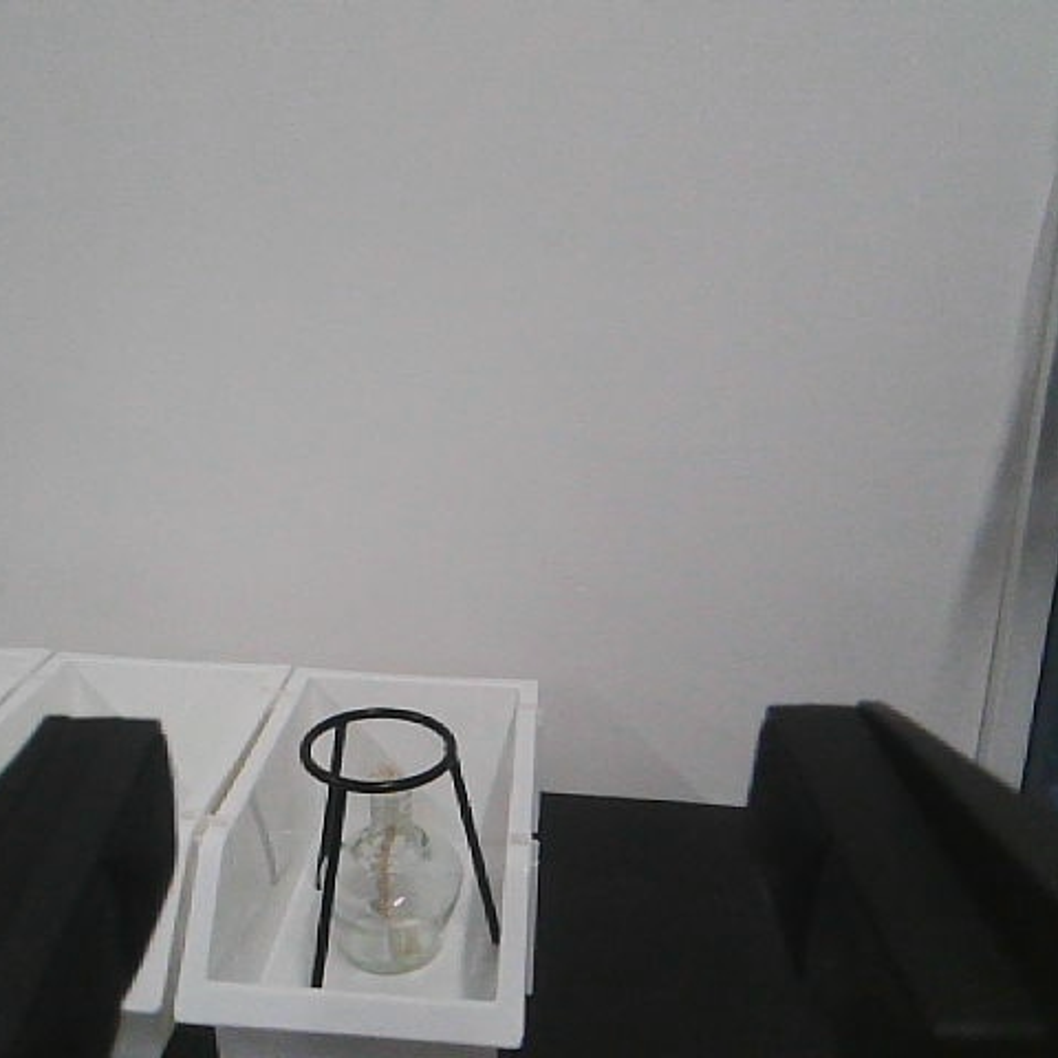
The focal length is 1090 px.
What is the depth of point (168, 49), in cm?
66.0
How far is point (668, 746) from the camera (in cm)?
74.8
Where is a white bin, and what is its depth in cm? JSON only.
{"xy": [250, 946], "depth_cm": 55.0}
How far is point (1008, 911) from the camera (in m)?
0.080
